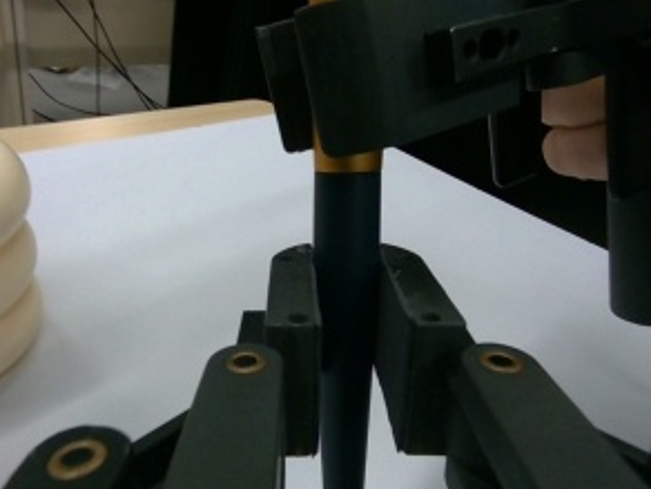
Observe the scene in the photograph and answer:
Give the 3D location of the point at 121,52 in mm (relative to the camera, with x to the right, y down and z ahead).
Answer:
(-711, -667, 1656)

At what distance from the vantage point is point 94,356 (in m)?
0.239

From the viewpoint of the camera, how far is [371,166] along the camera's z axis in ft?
0.294

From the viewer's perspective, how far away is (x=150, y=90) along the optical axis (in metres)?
1.816

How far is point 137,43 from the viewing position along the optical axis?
1682mm

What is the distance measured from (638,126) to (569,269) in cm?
35.3

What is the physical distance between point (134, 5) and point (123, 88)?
278 millimetres

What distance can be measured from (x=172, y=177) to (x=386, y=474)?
29.8 cm

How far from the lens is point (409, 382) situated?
0.079 metres

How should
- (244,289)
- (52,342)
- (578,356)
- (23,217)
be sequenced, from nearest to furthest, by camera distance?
1. (23,217)
2. (52,342)
3. (244,289)
4. (578,356)

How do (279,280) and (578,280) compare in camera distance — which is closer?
(279,280)

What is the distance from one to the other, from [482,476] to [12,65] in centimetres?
177.3

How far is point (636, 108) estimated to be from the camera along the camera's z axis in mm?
126

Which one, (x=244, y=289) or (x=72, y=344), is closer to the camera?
(x=72, y=344)

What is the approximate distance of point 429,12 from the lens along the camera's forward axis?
2.67 inches

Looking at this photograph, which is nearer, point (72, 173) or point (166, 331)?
point (166, 331)

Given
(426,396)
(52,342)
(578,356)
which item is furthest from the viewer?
(578,356)

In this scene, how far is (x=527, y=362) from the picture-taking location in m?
0.071

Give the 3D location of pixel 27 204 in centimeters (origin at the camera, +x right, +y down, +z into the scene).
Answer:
(-12.5, -1.7, 19.6)

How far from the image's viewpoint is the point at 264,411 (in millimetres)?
59

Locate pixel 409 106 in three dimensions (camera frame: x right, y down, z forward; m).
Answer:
(0.012, -0.019, 0.069)

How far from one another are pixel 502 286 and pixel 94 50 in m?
1.651

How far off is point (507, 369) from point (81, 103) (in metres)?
2.298
